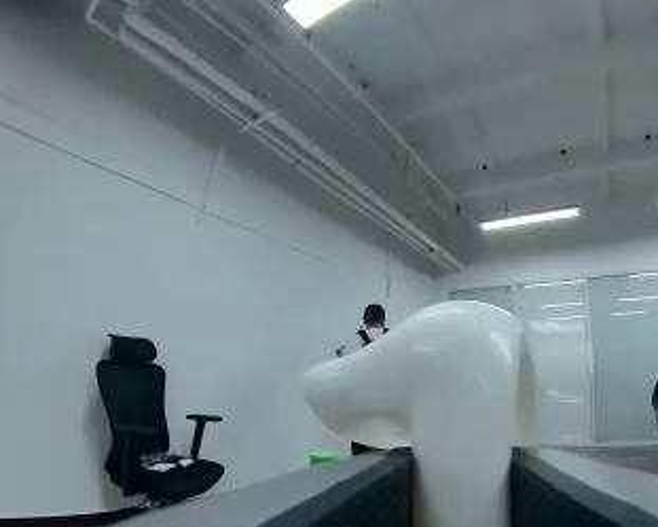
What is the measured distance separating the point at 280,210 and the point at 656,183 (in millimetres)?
5039

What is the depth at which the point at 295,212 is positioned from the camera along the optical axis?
127.94 inches

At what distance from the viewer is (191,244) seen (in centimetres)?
246.3

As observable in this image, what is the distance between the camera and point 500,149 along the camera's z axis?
3.615 metres

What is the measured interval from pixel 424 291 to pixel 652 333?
349.3 cm

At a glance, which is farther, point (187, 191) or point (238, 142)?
point (238, 142)

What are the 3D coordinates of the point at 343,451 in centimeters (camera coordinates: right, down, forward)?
(4.5, 196.4, 311.0)

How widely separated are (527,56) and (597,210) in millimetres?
2914

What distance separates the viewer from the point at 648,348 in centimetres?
262.0

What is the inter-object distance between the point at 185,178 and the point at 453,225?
155.06 inches

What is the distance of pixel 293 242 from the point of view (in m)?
3.168

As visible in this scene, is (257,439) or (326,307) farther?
(326,307)

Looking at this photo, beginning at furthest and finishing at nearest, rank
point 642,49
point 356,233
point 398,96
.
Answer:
point 356,233
point 398,96
point 642,49

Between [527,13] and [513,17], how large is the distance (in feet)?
0.428

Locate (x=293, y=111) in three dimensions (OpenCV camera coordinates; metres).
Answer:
(-0.399, -1.440, 3.099)

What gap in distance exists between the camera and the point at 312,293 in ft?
10.627

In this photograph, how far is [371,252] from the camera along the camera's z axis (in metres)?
4.054

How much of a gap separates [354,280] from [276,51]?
93.60 inches

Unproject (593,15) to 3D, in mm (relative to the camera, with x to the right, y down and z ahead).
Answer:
(1884, -2176, 1689)

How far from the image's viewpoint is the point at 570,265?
378.0 cm

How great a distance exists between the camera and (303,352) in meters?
3.029

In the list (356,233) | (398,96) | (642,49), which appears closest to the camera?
(642,49)
